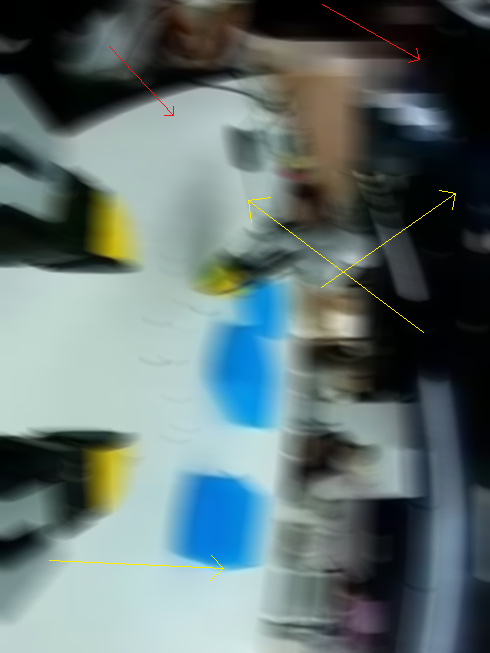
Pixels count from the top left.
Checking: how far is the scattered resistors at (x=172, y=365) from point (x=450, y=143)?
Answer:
13.2 ft
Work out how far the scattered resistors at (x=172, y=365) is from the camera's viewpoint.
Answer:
1.0 ft
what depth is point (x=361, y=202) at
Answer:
15.1 ft
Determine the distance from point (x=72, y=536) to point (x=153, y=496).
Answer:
0.4 ft
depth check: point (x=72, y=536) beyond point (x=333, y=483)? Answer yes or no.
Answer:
no
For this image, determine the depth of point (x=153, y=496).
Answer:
0.8 ft
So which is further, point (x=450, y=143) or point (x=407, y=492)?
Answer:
point (x=407, y=492)
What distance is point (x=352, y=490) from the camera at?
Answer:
11.0 ft
